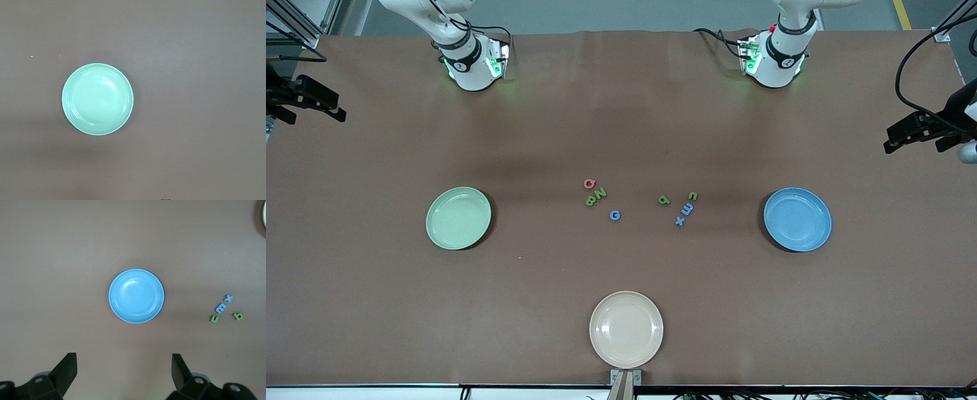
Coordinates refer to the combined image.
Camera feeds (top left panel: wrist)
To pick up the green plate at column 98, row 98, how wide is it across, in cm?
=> 19.9
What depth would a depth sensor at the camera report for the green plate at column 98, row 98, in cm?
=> 62.1
